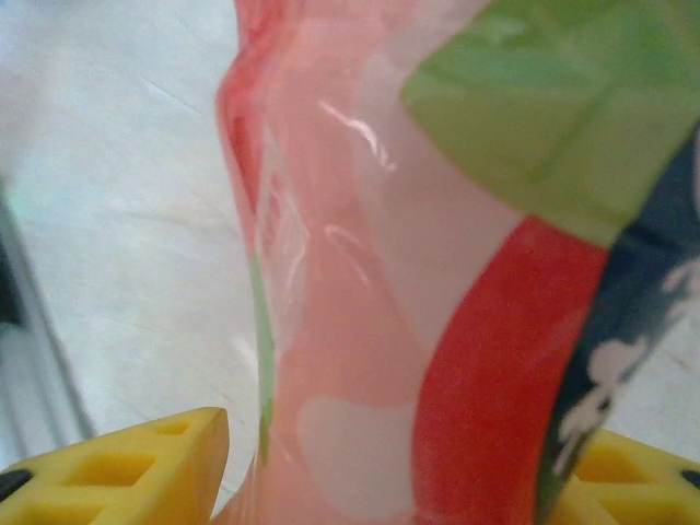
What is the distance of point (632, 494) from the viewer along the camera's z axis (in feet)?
0.187

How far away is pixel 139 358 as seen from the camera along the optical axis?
27.1 cm

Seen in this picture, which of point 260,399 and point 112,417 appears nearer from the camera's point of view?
point 260,399

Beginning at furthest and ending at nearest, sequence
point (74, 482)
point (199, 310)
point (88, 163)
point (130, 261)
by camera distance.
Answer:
point (88, 163) > point (130, 261) > point (199, 310) > point (74, 482)

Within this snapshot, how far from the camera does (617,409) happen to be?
0.597 feet

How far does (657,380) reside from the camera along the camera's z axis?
180 millimetres

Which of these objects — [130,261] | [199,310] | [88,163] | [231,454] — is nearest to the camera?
[231,454]

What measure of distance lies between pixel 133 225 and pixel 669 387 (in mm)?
320

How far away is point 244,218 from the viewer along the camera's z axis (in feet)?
0.892

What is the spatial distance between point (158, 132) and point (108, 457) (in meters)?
0.297

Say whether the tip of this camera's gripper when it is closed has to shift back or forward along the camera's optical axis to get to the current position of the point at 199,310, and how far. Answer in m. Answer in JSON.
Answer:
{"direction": "forward", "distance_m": 0.172}

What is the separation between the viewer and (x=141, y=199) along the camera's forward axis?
0.306 meters

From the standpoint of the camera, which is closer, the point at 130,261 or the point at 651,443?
the point at 651,443

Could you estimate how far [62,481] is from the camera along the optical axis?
62mm

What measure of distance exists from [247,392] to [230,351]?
2.6cm

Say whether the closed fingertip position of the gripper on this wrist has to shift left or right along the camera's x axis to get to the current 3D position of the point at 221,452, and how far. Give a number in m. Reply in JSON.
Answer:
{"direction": "left", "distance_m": 0.028}

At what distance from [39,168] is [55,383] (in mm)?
183

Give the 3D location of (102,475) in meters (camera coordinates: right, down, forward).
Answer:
(-0.041, 0.035, 0.071)

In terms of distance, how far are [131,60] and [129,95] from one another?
0.115 feet

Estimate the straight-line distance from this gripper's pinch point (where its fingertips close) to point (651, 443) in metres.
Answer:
0.155

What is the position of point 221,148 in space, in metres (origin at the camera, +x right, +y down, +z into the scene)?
(-0.084, -0.079, 0.293)

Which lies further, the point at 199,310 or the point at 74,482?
the point at 199,310

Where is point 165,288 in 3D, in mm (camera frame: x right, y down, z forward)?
(-116, 16, 279)

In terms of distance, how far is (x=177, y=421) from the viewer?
0.269 feet

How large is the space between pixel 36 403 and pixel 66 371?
1.07 inches

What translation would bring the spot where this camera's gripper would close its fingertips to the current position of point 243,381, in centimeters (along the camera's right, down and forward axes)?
(-5.9, 3.1, 15.0)

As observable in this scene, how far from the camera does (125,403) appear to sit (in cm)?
26.7
